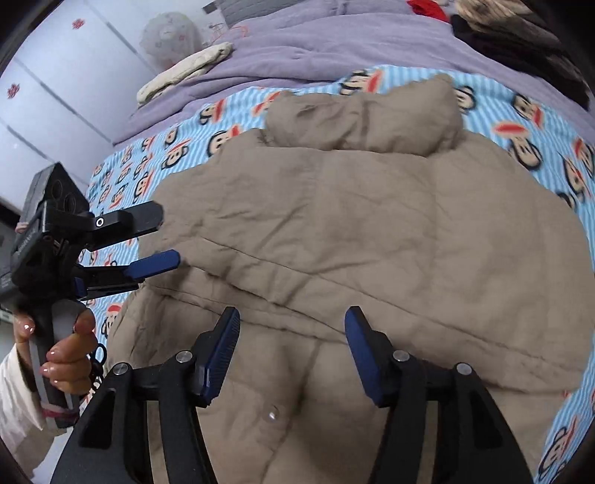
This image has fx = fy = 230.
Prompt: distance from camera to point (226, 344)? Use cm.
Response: 9.0 cm

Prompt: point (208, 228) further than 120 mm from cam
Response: Yes

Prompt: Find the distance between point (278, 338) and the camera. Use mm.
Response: 165 mm

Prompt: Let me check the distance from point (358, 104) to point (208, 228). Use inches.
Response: 7.7 in

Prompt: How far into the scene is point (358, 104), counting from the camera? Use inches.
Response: 7.2 in

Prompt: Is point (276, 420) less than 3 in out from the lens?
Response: No

